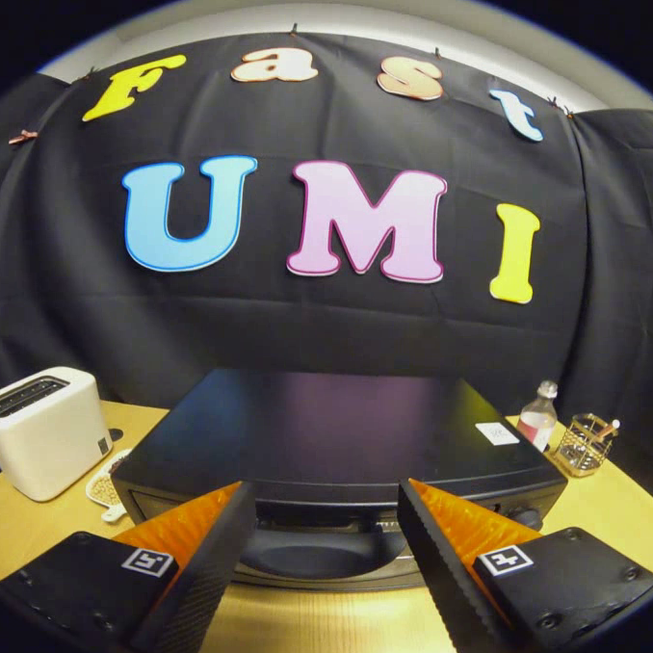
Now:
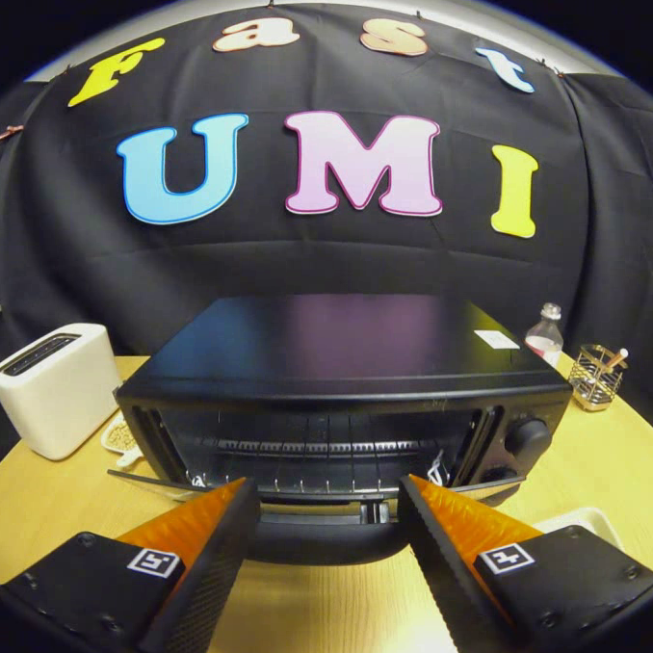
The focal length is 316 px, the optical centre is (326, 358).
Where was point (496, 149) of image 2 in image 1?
[500, 208]
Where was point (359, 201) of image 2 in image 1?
[361, 265]
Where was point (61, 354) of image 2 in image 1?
[47, 401]
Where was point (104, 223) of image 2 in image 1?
[103, 259]
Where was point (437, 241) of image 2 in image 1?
[435, 308]
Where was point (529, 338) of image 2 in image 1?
[523, 415]
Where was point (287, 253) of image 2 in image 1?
[284, 314]
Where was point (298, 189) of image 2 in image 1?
[300, 247]
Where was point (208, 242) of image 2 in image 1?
[206, 295]
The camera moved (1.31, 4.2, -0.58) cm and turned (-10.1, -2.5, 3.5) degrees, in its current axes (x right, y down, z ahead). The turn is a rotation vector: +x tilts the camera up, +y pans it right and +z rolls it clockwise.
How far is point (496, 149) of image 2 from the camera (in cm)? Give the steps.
Match in image 1: (500, 208)
Lens distortion: too large to triangulate
Depth ≈ 54.2 cm
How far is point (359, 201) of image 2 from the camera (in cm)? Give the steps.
Match in image 1: (361, 265)
Lens distortion: too large to triangulate
Depth ≈ 61.0 cm
